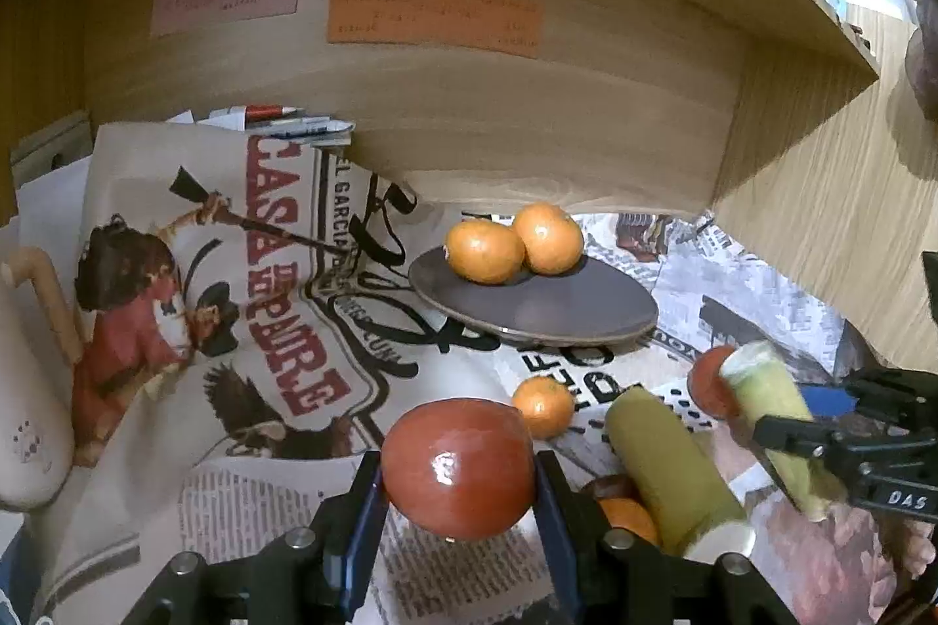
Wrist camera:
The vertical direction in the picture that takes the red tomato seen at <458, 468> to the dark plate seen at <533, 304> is up.
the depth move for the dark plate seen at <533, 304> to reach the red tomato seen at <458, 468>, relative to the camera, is closer
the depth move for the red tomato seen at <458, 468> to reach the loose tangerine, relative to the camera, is farther
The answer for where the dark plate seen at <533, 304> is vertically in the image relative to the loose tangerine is up.
